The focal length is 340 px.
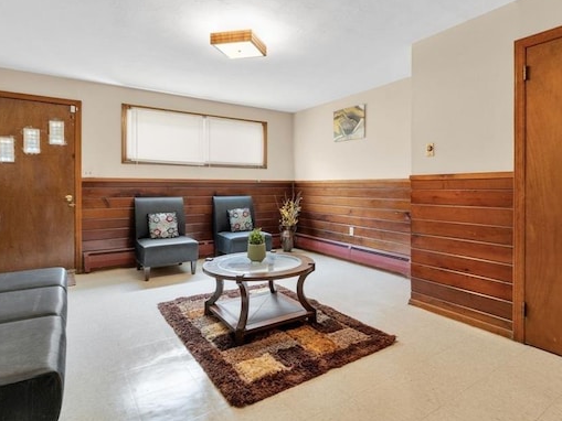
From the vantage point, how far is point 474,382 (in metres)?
1.86

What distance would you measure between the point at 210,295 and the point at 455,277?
2236 millimetres

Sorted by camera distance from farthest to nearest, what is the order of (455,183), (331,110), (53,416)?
(331,110), (455,183), (53,416)

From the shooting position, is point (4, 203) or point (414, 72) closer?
point (414, 72)

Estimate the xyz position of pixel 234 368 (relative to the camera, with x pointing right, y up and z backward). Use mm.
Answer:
(-271, -939, -2055)

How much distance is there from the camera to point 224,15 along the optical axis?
256 centimetres

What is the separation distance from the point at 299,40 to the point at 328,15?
1.61 ft

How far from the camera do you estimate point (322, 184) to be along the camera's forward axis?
542cm

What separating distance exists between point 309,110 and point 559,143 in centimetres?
402

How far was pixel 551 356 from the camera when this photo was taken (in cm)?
212

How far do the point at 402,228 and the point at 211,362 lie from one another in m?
2.85

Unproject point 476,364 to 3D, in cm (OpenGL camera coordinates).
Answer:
(120, -95, -205)

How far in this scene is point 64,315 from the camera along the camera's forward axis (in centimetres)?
207

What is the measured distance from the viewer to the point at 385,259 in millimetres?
4255

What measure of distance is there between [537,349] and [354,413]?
1.46 metres

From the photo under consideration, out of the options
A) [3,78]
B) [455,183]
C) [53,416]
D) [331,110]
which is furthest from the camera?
[331,110]

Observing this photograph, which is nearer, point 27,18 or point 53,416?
point 53,416

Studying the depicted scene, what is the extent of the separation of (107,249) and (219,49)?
3025 millimetres

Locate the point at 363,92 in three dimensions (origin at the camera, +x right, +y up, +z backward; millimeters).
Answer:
(1153, 1647, -4602)

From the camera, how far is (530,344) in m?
2.26

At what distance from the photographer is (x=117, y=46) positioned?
320cm

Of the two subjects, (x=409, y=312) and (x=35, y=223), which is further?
(x=35, y=223)

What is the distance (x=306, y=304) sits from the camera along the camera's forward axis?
2.69 metres
